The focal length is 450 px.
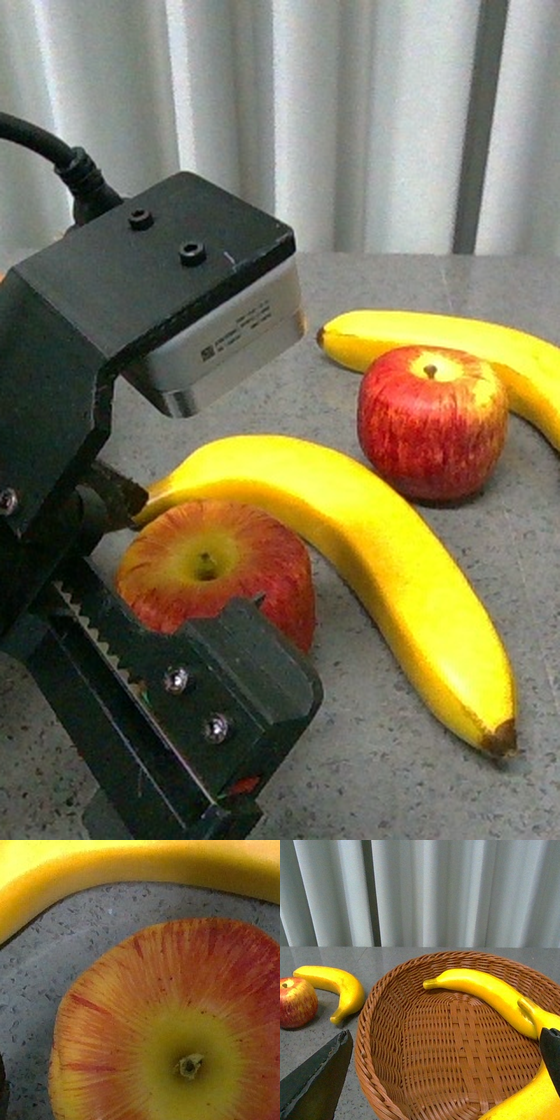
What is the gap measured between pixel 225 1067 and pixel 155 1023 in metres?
0.016

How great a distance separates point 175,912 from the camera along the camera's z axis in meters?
0.162

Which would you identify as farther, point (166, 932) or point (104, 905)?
point (104, 905)

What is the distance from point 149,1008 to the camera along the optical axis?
8.9 cm

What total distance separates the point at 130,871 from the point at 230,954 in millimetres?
71

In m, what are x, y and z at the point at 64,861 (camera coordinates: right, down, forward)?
(-0.024, -0.038, 0.142)

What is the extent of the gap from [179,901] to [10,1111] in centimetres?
9.4

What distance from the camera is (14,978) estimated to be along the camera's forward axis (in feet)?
0.538

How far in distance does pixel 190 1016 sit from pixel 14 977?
9.5 cm

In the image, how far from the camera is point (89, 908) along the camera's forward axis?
0.546ft

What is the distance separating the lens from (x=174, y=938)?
0.091m

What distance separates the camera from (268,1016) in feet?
0.285

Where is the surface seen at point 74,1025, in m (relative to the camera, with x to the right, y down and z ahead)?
(-0.013, 0.009, 0.089)

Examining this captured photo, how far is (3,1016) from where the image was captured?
0.528ft

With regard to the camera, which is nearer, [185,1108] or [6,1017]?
[185,1108]

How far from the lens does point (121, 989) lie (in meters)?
0.090

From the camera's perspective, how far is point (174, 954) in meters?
0.090

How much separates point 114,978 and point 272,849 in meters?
0.070

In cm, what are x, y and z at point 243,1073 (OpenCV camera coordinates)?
(2.0, 1.8, 8.5)

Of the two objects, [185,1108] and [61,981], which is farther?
[61,981]
